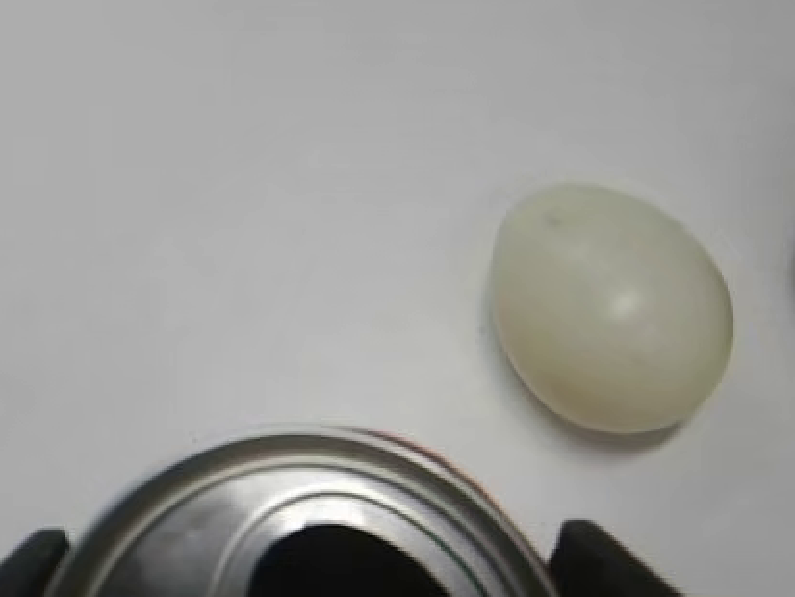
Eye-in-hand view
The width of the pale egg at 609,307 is 4.6 cm.
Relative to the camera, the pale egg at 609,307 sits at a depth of 17.2 cm.
